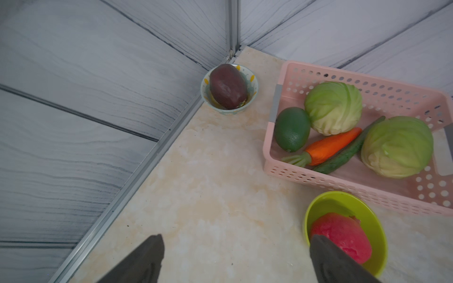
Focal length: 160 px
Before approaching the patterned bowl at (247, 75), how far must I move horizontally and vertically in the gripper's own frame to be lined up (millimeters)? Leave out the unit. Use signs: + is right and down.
37, -65

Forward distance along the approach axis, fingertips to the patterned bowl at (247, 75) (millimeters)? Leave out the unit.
303

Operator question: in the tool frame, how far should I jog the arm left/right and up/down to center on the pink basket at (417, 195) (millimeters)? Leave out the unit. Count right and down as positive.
317, 100

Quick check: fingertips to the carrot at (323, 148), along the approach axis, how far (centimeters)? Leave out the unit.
19.4

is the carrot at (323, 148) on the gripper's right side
Yes.

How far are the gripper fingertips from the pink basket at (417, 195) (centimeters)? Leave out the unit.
36.2

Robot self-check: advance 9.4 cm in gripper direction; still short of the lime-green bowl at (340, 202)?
Yes.

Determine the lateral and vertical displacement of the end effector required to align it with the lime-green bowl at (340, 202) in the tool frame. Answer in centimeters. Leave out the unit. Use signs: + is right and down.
17.2, 9.6

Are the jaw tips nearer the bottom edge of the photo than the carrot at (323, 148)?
Yes.

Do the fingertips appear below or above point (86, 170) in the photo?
Below.

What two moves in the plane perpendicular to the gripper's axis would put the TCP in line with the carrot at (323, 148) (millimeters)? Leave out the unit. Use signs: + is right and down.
168, 44

